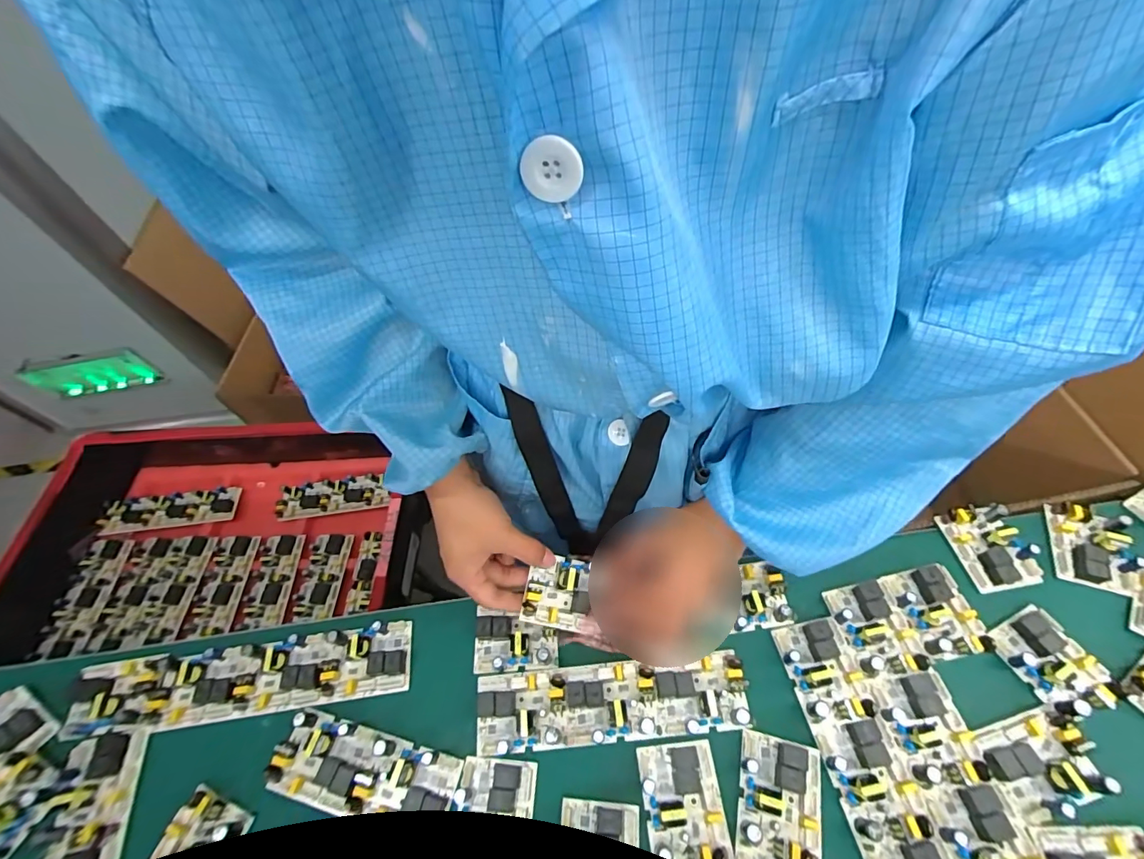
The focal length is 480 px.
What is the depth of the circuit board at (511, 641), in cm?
45.7
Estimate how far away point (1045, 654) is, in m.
0.407
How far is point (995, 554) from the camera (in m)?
0.464
